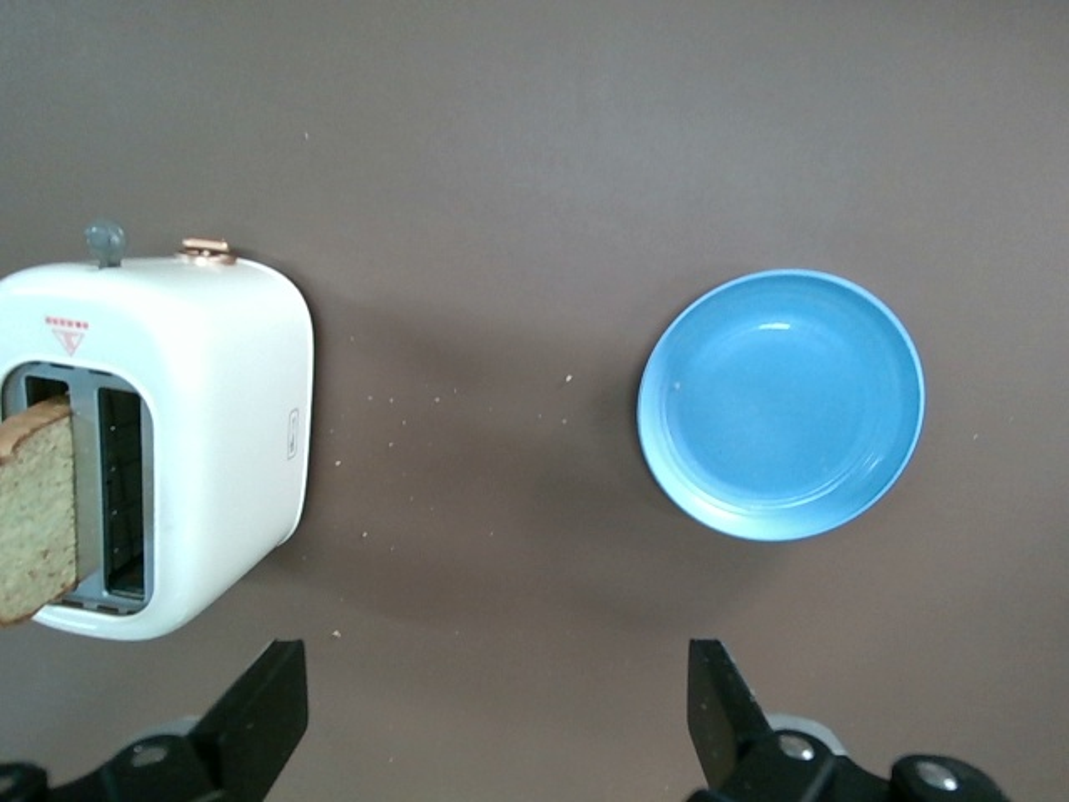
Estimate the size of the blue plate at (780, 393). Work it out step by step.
Physical span: about 19.6 cm
Opposite edges: (638, 405), (922, 405)
Apparent span = 922 - 638 = 284 px
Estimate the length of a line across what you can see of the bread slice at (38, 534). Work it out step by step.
Physical span: about 11.4 cm
Opposite edges: (38, 403), (38, 609)
Apparent span = 609 - 403 = 206 px
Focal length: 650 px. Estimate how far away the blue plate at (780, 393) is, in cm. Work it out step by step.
Depth = focal length * physical span / apparent span = 650 * 19.6 / 284 = 44.9 cm
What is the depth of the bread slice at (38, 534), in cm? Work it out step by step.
Depth = focal length * physical span / apparent span = 650 * 11.4 / 206 = 36.0 cm
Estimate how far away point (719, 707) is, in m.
0.121
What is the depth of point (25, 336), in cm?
34.3
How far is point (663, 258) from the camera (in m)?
0.464
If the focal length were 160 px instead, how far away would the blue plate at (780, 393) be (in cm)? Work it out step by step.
Depth = focal length * physical span / apparent span = 160 * 19.6 / 284 = 11.0 cm
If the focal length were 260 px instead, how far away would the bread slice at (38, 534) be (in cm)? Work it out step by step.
Depth = focal length * physical span / apparent span = 260 * 11.4 / 206 = 14.4 cm
